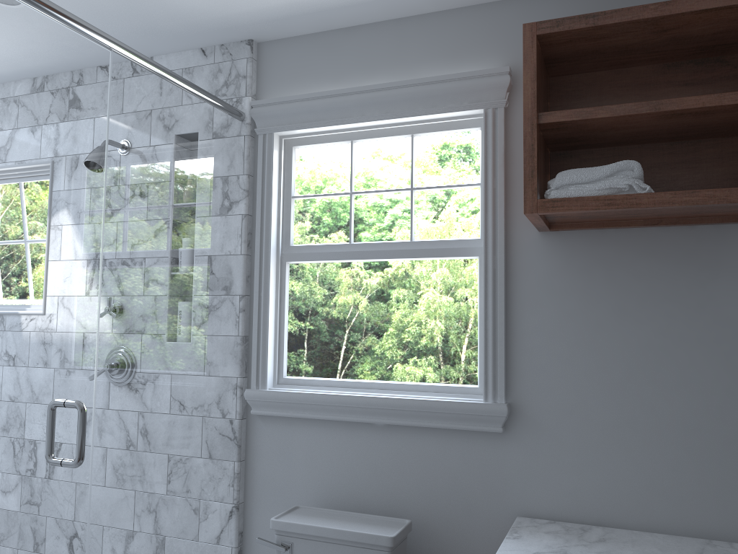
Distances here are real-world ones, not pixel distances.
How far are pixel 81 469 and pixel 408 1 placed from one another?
3575mm

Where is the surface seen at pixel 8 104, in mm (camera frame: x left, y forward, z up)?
(3098, 5489, 1476)

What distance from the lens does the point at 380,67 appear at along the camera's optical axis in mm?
2436

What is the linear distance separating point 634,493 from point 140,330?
12.7 feet

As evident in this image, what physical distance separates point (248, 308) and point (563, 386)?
1235mm

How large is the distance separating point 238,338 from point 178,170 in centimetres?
375

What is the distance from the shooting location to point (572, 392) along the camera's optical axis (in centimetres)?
209

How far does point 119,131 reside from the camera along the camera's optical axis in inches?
225

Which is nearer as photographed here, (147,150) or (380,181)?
(147,150)

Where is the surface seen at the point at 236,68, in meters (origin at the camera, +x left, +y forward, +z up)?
(0.55, 2.63, 0.86)

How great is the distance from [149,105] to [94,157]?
0.93 m

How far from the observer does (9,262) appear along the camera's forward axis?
502 cm

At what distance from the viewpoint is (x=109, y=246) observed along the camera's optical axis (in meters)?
5.15

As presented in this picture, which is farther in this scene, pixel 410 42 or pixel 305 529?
pixel 410 42

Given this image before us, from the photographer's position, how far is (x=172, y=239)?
5.47 m

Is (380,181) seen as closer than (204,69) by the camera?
No

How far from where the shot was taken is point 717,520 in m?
1.91

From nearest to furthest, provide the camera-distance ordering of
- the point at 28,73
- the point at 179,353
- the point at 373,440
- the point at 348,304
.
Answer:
the point at 373,440 → the point at 179,353 → the point at 28,73 → the point at 348,304

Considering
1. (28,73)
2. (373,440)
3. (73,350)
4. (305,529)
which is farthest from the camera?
(28,73)

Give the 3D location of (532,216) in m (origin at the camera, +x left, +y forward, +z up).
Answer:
(-0.48, 1.88, 0.18)

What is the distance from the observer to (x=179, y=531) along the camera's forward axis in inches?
172

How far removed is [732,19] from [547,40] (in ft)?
1.61

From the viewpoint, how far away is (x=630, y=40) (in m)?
1.89
